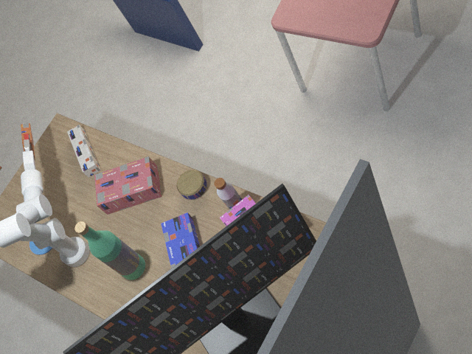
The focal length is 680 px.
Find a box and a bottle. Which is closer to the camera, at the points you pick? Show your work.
Box: pixel (127, 186), depth ≈ 199.4 cm
Bottle: pixel (113, 251), depth ≈ 177.3 cm
Compare the depths: 177.3 < 199.4
Answer: bottle
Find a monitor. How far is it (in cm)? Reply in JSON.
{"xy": [212, 290], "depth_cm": 152.4}
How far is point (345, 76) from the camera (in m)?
2.92
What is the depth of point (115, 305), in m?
1.90
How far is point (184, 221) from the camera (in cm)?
191.1
